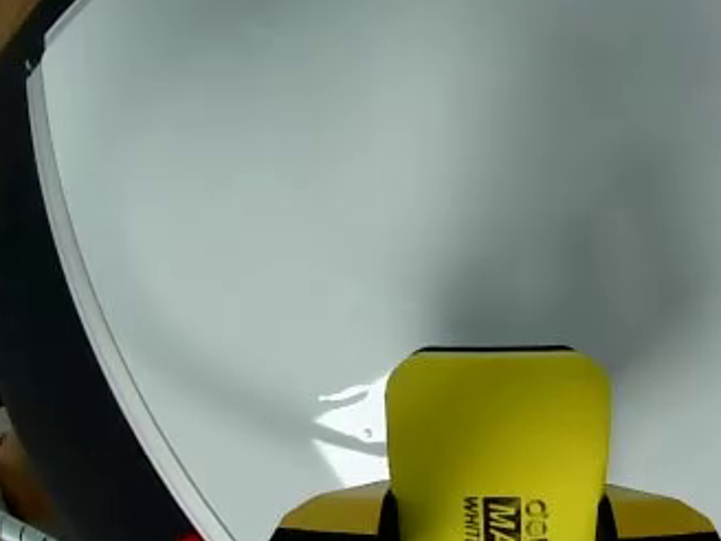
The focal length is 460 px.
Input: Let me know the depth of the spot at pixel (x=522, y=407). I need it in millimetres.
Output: 84 mm
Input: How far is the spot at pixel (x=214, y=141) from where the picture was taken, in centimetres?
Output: 18.9 cm
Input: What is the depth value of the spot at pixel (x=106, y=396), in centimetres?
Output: 20.6 cm
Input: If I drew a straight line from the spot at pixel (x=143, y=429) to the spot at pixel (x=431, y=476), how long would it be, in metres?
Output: 0.169 m
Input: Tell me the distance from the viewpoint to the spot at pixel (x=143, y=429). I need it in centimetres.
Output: 19.9 cm
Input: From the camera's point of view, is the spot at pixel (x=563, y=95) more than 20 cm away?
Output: nope
